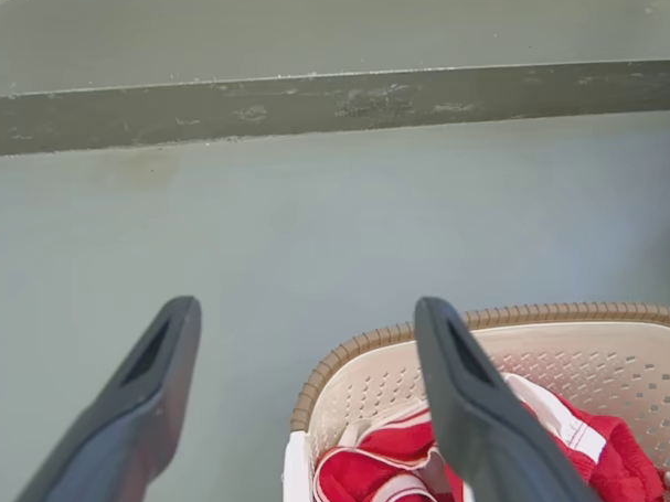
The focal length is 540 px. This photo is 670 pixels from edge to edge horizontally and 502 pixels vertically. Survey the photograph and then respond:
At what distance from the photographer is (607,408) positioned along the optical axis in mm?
395

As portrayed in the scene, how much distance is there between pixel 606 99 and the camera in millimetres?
655

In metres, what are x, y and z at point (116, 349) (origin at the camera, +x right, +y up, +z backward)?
(-0.191, -0.085, -0.449)

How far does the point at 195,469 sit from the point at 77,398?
118mm

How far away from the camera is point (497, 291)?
0.516m

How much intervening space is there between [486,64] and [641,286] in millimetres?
273

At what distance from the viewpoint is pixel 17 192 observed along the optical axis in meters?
0.533

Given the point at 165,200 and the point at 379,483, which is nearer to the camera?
the point at 379,483

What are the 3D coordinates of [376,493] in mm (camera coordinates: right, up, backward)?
(29, -168, -366)

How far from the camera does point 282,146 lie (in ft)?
1.964

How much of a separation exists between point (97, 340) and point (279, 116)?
0.301m

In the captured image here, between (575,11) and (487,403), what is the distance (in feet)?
2.314

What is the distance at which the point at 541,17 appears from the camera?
649 mm

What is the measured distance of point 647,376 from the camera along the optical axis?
14.69 inches

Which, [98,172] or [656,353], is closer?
[656,353]

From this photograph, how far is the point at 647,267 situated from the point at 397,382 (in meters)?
0.322

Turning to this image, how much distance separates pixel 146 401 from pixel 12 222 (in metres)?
0.528

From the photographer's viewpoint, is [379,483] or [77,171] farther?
[77,171]

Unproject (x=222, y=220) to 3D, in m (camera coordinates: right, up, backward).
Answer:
(-0.114, 0.032, -0.537)

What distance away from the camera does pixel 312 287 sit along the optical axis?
1.647 feet

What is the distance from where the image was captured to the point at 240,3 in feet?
2.037
